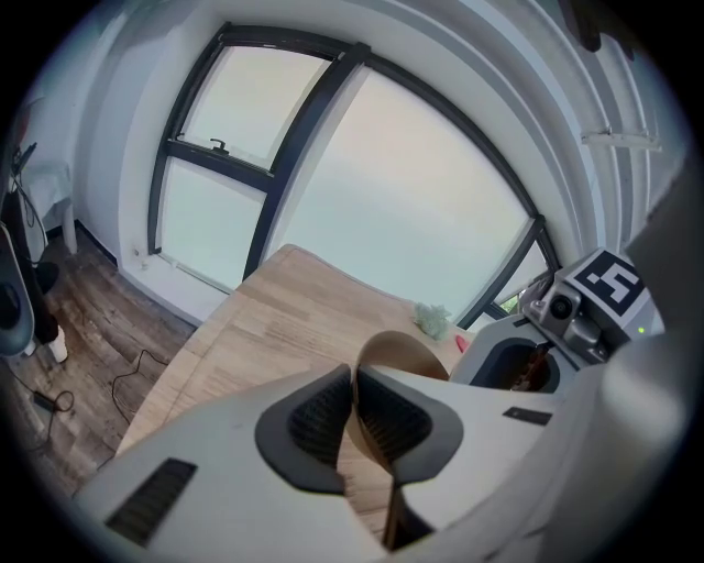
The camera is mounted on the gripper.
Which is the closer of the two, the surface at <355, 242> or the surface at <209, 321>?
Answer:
surface at <209, 321>
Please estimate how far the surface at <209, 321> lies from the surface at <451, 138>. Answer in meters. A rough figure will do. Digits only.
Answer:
1.29
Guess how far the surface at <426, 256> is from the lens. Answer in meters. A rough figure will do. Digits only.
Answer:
1.03
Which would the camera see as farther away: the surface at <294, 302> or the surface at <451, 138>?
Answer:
surface at <451, 138>
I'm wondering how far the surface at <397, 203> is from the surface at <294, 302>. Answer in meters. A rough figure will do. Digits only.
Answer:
0.81
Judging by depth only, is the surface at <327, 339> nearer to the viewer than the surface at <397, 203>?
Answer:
yes
